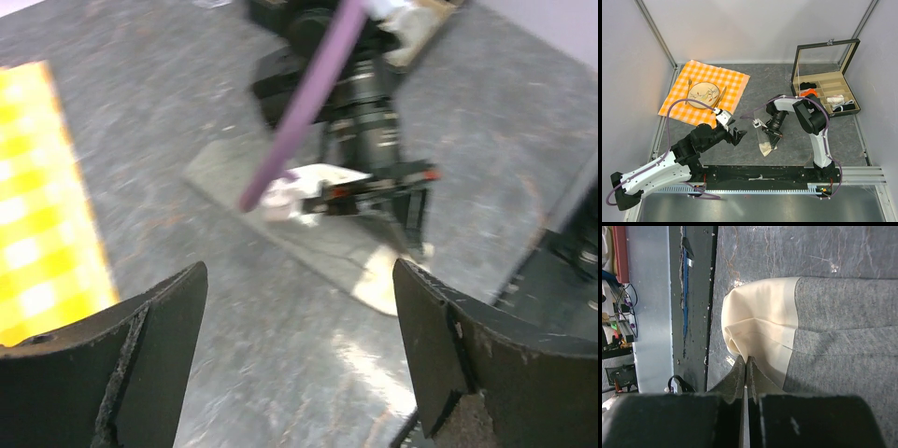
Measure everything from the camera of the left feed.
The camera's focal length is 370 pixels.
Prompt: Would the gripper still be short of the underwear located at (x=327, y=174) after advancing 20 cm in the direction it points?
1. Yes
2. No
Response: 2

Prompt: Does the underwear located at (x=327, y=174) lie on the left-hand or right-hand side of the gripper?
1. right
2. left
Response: 1

